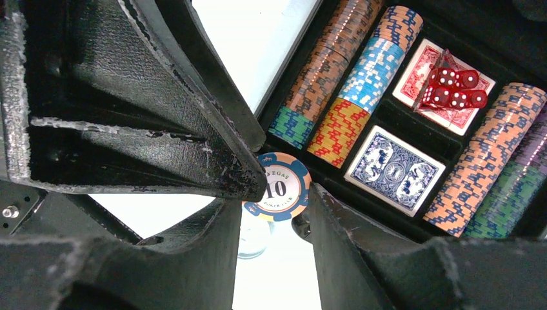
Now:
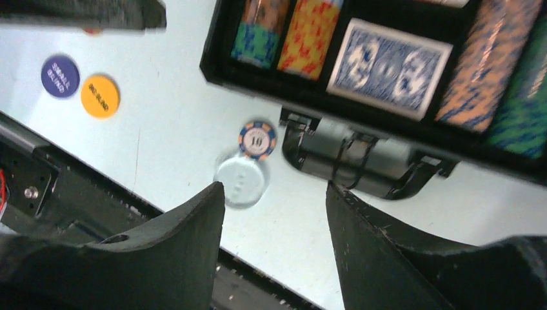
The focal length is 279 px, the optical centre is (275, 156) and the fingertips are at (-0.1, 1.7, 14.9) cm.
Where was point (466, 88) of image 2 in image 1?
[452, 203]
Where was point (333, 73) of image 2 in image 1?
[352, 165]
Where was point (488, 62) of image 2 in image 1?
[471, 190]
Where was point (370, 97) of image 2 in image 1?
[378, 191]
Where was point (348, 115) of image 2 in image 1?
[355, 204]
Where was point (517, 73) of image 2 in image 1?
[486, 199]
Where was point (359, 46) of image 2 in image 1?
[377, 149]
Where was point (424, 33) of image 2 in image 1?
[427, 151]
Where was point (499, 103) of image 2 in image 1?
[470, 219]
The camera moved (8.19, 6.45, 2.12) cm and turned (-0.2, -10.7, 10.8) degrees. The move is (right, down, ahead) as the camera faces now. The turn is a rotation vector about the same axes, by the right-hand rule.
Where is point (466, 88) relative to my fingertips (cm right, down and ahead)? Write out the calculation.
Same point in image 1: (452, 203)
Lens distortion: small
Corrected for the turn = (452, 203) rotated by (0.2, 10.7, -10.8) degrees = (543, 165)
Disparity in x = 543 − 466 = 77 px
Pixels from centre = 543 − 275 = 268 px
Depth = (focal length × move right − pixels from centre × move ahead) ÷ disparity = (279 × 8.19 − 268 × 2.12) ÷ 77 = (2285.01 − 568.16) ÷ 77 = 1716.85 ÷ 77 = 22.3 cm
Right of the camera = (x − centre x) × depth ÷ focal length = (466 − 275) × 22.3 ÷ 279 = 15.3 cm
Down from the camera = (y − centre y) × depth ÷ focal length = (88 − 156) × 22.3 ÷ 279 = -5.4 cm
Offset = (right, down, depth) − fingertips = (15.3, -5.4, 22.3) − (-0.1, 1.7, 14.9) = (15.4, -7.1, 7.4) cm
If I closed now, would that point be between the fingertips? no
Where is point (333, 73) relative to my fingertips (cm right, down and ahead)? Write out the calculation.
Same point in image 1: (352, 165)
Lens distortion: small
Corrected for the turn = (352, 165) rotated by (0.2, 10.7, -10.8) degrees = (412, 144)
Disparity in x = 412 − 333 = 79 px
Pixels from centre = 412 − 275 = 137 px
Depth = (focal length × move right − pixels from centre × move ahead) ÷ disparity = (279 × 8.19 − 137 × 2.12) ÷ 79 = (2285.01 − 290.44) ÷ 79 = 1994.57 ÷ 79 = 25.2 cm
Right of the camera = (x − centre x) × depth ÷ focal length = (333 − 275) × 25.2 ÷ 279 = 5.2 cm
Down from the camera = (y − centre y) × depth ÷ focal length = (73 − 156) × 25.2 ÷ 279 = -7.5 cm
Offset = (right, down, depth) − fingertips = (5.2, -7.5, 25.2) − (-0.1, 1.7, 14.9) = (5.3, -9.2, 10.3) cm
If I closed now, would that point be between the fingertips? no
